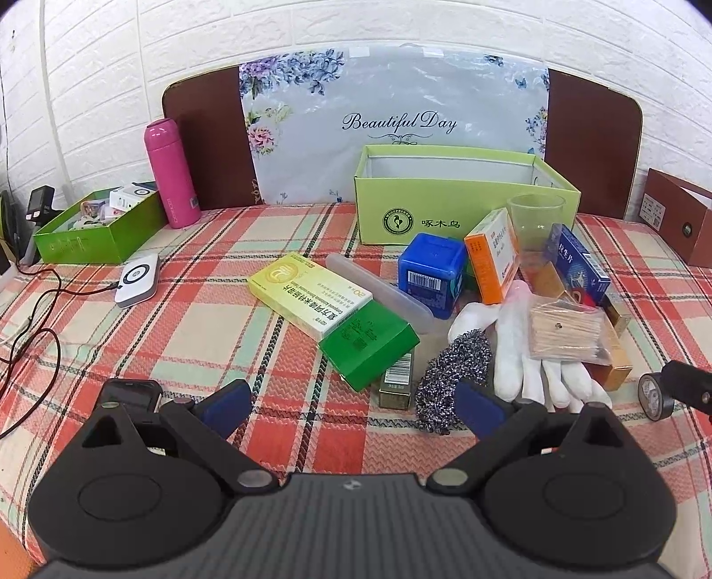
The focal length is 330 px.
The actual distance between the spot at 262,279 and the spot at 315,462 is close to twenty centimetres.
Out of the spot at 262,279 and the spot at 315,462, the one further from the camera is the spot at 262,279.
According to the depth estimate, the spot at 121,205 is fifty centimetres from the camera.
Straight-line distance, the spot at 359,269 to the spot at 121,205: fifty centimetres.
